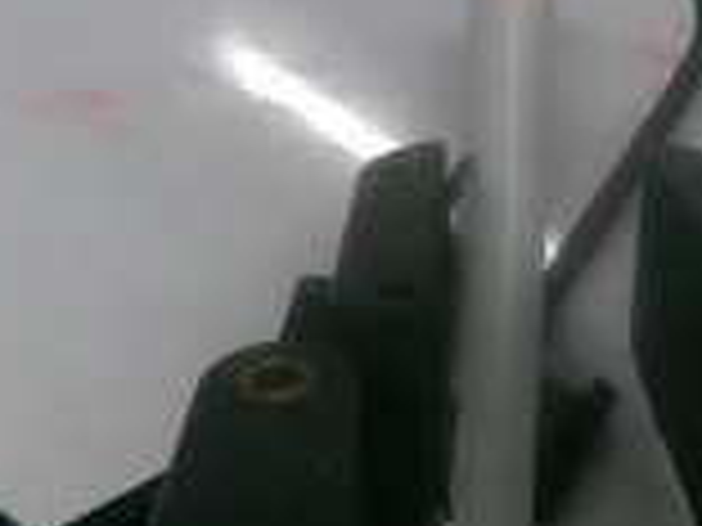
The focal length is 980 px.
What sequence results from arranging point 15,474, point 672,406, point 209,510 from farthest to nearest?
point 15,474 > point 672,406 > point 209,510

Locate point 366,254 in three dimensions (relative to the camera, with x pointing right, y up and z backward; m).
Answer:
(0.001, 0.001, -0.081)

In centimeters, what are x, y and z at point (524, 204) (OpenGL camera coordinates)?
(1.7, 0.6, -9.4)

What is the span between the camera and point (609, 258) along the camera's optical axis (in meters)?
0.12

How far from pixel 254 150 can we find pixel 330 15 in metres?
0.02

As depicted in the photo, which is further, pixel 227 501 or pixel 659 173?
pixel 659 173

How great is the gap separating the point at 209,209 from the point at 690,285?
0.07 meters

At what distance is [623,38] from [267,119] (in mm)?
50

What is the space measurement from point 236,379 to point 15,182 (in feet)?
0.23

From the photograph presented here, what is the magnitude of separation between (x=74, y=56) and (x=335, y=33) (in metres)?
0.04

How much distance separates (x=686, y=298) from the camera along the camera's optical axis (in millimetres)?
82

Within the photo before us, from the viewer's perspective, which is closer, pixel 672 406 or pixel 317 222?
pixel 672 406

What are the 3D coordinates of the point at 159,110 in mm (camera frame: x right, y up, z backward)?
(-25, 21, -133)

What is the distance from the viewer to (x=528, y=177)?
9.4 cm

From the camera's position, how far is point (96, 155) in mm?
131

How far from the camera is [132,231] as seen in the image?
12.6cm

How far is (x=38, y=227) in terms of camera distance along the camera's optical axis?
0.13m

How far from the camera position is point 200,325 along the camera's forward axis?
0.12 metres

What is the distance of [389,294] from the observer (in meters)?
0.08

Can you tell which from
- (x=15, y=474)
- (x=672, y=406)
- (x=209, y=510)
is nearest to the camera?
(x=209, y=510)

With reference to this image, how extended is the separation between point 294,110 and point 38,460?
0.05 metres

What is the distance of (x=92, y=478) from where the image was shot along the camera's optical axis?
0.12m

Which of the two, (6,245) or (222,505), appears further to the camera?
(6,245)
